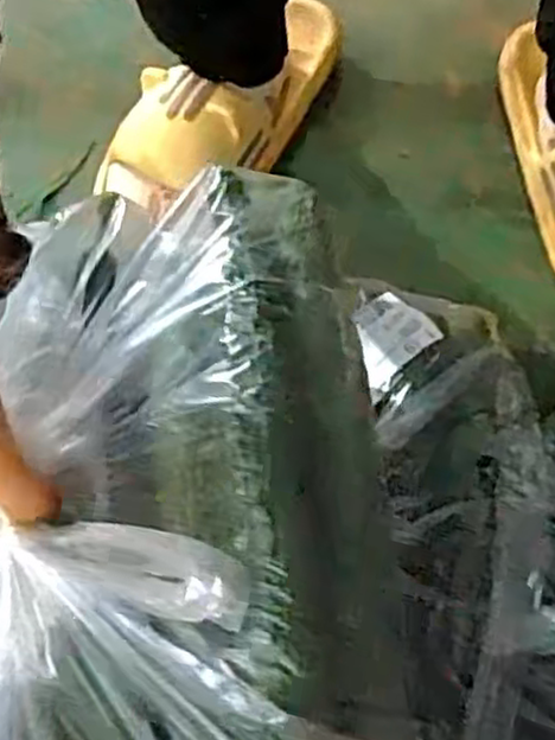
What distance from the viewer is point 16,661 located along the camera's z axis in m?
0.330

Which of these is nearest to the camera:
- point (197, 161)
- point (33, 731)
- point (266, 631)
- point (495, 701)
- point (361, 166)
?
point (266, 631)

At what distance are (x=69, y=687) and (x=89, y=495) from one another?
3.22 inches

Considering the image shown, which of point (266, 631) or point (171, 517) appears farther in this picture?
point (171, 517)

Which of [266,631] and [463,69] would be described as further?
[463,69]

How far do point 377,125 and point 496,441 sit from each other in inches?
11.96

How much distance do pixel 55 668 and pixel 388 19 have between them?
58.7 cm

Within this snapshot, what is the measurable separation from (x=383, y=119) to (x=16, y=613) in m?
0.491

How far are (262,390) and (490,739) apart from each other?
0.226 m

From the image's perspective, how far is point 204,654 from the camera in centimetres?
30.2

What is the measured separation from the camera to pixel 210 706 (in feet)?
0.985

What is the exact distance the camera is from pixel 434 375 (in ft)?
1.539

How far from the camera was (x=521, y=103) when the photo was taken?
652mm

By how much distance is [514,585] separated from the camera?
0.456 m

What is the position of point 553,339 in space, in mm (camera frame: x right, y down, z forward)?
(183, -20, 596)

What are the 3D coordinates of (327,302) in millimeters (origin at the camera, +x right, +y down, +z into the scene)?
(21, -28, 370)

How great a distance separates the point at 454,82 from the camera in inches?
27.35

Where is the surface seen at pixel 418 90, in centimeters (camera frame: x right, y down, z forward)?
(10.8, -21.8, 69.4)

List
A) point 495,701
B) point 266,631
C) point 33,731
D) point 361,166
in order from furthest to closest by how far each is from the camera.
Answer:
1. point 361,166
2. point 495,701
3. point 33,731
4. point 266,631

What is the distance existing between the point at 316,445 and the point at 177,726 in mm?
115

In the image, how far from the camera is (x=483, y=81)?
691 mm

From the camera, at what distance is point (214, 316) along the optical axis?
0.348 m

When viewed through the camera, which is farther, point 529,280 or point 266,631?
point 529,280
